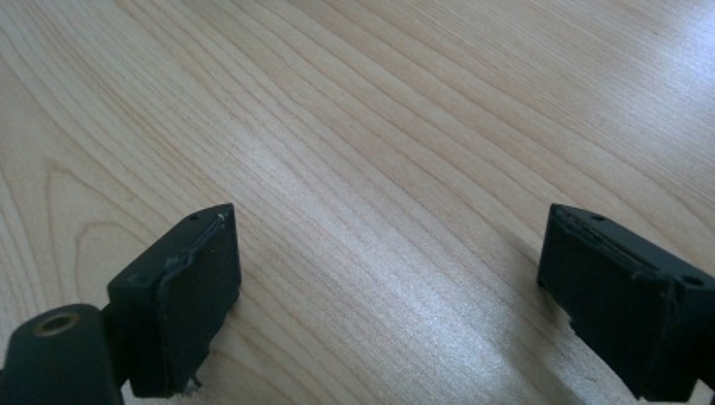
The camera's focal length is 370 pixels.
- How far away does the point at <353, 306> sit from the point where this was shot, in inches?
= 3.9
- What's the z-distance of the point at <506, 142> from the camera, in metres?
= 0.123
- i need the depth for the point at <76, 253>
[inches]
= 4.1
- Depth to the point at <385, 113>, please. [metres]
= 0.129
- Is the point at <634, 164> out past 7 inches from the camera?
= No
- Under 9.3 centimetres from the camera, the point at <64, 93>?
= No
